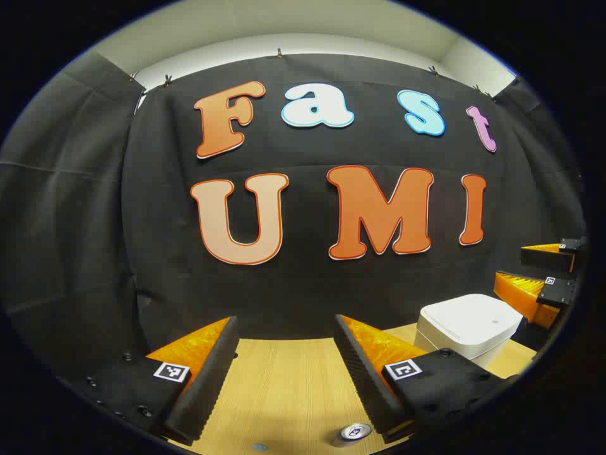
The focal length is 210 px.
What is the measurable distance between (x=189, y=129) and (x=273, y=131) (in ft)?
0.970

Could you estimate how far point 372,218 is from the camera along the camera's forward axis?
0.559 meters

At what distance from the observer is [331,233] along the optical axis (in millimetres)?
561

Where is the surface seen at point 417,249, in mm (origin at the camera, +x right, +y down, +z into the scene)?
(376, 80, 583)

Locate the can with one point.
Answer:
(353, 433)

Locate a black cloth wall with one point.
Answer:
(69, 208)

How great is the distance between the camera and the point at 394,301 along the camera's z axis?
614mm

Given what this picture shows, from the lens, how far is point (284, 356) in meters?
0.517

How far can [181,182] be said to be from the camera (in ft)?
1.776

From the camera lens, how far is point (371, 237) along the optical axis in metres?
0.564

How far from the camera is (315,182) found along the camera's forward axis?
0.545 meters

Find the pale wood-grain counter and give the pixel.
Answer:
[283,385]

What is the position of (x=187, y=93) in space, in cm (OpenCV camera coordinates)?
(-41.4, -58.5, 50.7)

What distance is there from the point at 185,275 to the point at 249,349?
35.1 cm

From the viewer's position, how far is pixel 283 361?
49.3 centimetres

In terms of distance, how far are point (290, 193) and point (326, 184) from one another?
0.102 meters

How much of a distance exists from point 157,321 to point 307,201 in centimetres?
68.1
